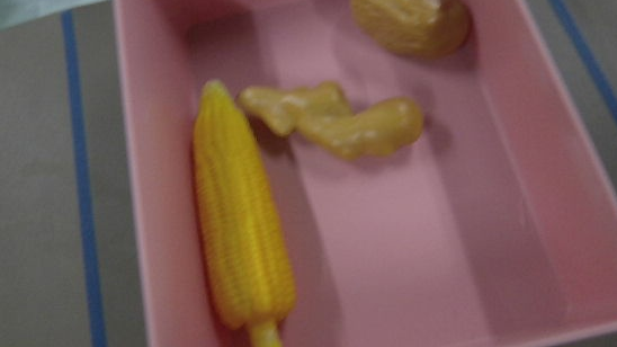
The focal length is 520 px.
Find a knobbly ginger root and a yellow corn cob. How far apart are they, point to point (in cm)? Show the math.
Knobbly ginger root: pixel (319, 112), depth ≈ 35.7 cm
Yellow corn cob: pixel (243, 246), depth ≈ 31.1 cm
Gap in the image plane ≈ 9.4 cm
Depth gap = 35.7 - 31.1 = 4.6 cm
Total distance = √(gap in the image plane² + depth gap²) = √(9.4² + 4.6²) = 10.5 cm
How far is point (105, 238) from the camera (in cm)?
35.5
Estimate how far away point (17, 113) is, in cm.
38.5
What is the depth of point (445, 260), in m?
0.345
